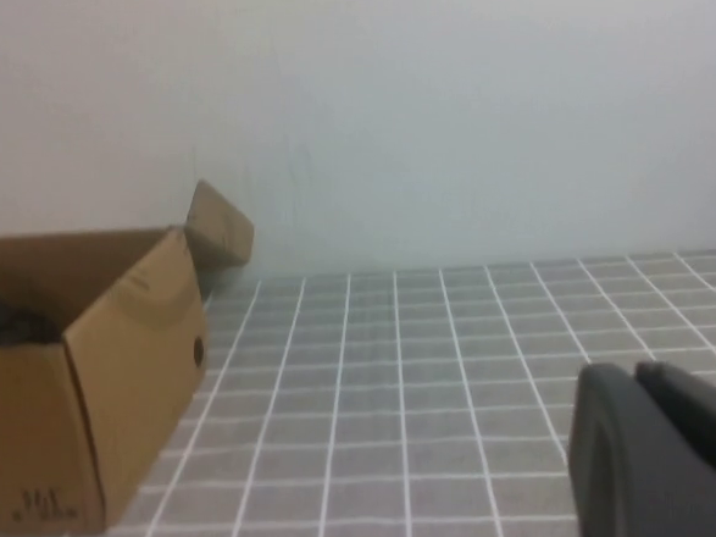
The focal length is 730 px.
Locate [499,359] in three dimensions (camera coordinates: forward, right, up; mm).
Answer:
(556, 107, -69)

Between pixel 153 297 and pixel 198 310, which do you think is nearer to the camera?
pixel 153 297

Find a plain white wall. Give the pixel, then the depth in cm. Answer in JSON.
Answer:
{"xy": [451, 110], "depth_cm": 66.8}

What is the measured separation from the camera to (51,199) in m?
0.733

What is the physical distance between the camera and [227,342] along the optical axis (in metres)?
0.618

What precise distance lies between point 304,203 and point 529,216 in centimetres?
21.7

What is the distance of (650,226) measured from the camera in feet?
2.319

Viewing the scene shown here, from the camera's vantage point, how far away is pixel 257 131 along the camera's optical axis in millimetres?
686

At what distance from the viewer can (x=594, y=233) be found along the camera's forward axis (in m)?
0.713

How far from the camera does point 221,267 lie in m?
0.727

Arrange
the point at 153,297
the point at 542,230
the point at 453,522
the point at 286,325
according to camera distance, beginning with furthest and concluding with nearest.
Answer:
the point at 542,230 → the point at 286,325 → the point at 153,297 → the point at 453,522

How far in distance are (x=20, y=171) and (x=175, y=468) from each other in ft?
1.335

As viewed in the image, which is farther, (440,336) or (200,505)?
(440,336)

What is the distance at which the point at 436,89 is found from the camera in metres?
0.660

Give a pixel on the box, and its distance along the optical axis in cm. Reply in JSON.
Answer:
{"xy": [72, 391], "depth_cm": 37.7}

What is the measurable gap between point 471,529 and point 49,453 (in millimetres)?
228

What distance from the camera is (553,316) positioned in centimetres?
61.7

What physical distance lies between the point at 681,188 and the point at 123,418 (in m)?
0.534

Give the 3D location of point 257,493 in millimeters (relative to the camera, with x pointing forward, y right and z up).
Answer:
(425, -58, -131)
